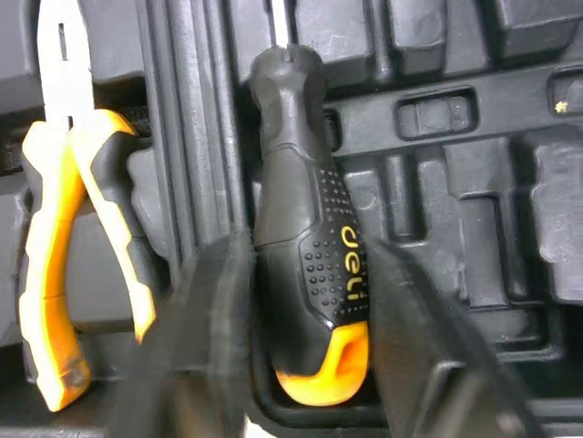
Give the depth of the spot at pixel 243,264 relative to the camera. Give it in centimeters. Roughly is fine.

8

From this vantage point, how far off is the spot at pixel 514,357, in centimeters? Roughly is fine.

11

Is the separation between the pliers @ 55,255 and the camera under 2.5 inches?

no

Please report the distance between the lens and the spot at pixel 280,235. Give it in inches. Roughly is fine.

3

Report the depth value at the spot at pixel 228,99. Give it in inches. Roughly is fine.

4

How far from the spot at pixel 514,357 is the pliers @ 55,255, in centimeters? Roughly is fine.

15

